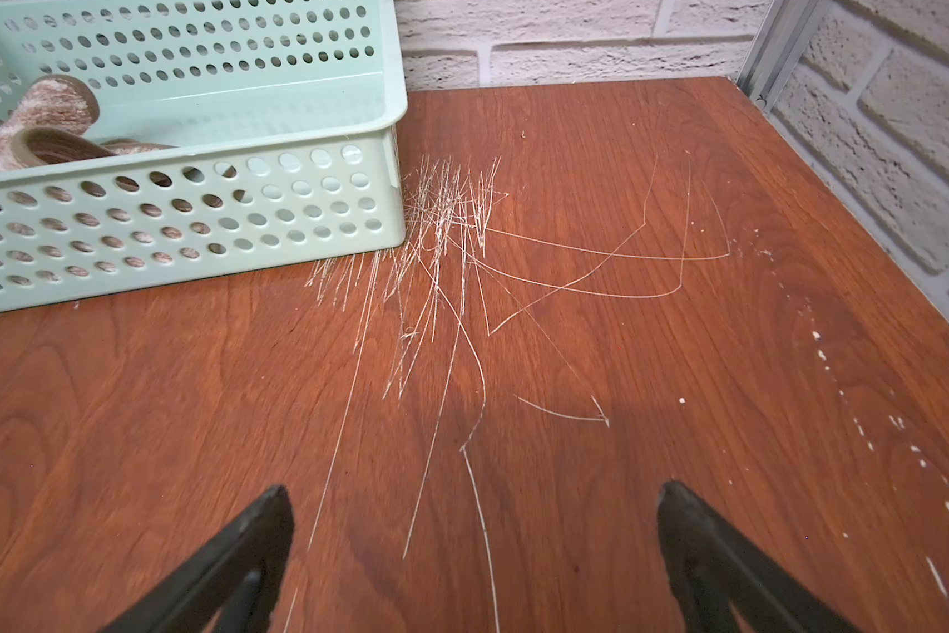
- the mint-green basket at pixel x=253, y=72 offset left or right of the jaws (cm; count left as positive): 22.0
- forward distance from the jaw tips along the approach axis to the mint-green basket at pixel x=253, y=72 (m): 0.342
